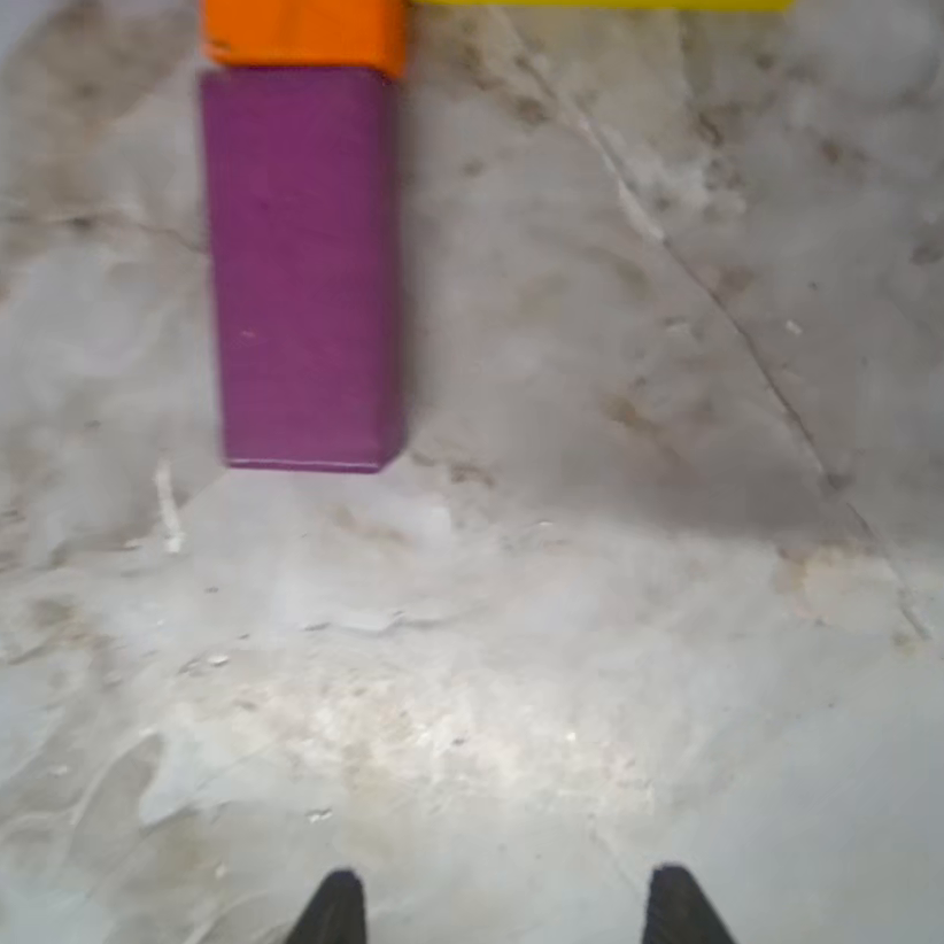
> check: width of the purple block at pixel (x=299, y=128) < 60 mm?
Yes.
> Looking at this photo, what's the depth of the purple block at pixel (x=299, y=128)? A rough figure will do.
Approximately 0.12 m.
